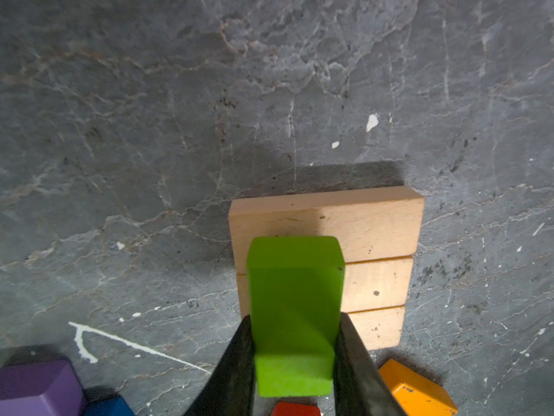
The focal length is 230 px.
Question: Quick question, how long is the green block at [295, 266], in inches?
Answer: Approximately 2.4 inches

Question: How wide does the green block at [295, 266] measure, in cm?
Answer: Approximately 2.9 centimetres

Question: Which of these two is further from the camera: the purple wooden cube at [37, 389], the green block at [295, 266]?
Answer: The purple wooden cube

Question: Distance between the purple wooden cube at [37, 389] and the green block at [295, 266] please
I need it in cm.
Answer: Approximately 12.8 centimetres

